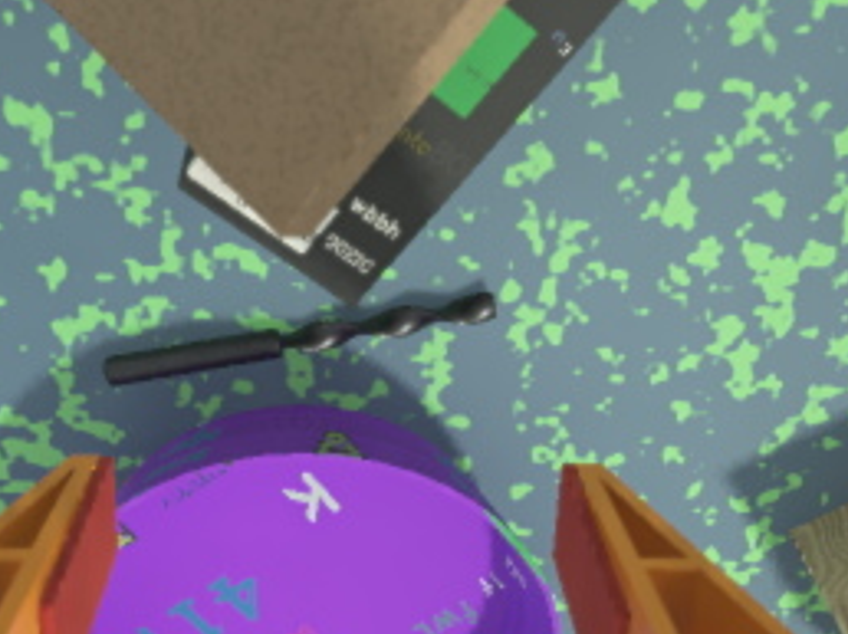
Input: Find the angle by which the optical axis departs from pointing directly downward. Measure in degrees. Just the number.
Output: 28
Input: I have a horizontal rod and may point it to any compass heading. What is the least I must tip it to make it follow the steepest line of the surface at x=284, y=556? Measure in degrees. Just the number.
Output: 0
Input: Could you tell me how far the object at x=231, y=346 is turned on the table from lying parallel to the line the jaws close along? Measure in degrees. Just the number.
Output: 11
